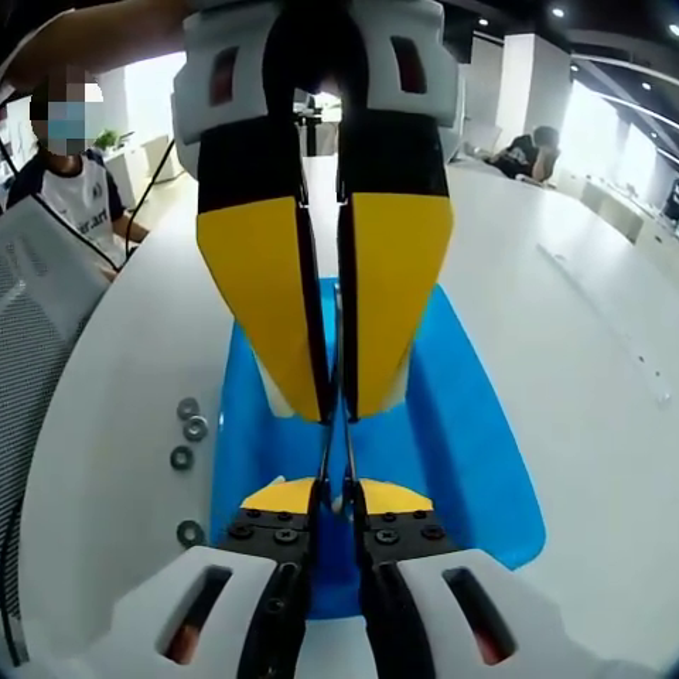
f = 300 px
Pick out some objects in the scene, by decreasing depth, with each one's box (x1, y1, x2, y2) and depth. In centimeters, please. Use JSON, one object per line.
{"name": "white cabinet", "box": [144, 134, 184, 182], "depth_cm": 256.6}
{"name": "white cabinet", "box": [103, 144, 149, 209], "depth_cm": 200.2}
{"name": "metal washer", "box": [177, 397, 199, 420], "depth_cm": 17.0}
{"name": "metal washer", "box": [182, 414, 208, 443], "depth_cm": 16.0}
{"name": "blue plastic tray", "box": [211, 279, 546, 618], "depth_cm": 15.0}
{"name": "metal washer", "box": [170, 446, 194, 471], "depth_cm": 14.6}
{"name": "metal washer", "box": [177, 519, 205, 549], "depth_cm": 11.8}

